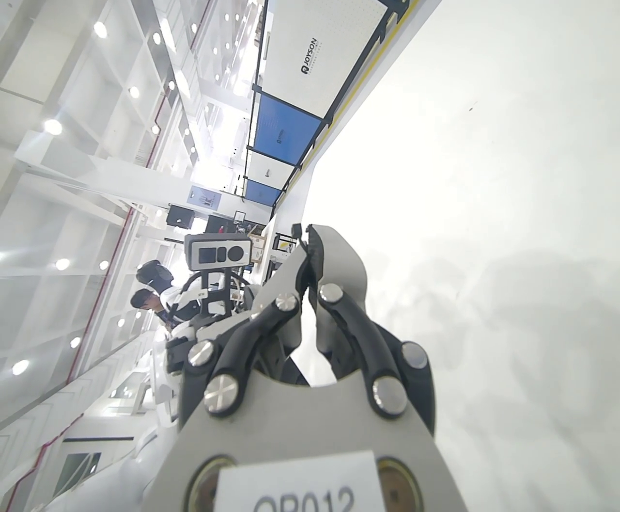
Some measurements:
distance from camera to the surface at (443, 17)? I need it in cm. 29.0
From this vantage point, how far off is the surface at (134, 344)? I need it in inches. 245.4
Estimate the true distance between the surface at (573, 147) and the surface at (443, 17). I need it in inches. 11.2
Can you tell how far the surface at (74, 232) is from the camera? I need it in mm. 5065
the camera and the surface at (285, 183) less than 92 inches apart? no
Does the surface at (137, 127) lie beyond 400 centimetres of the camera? yes
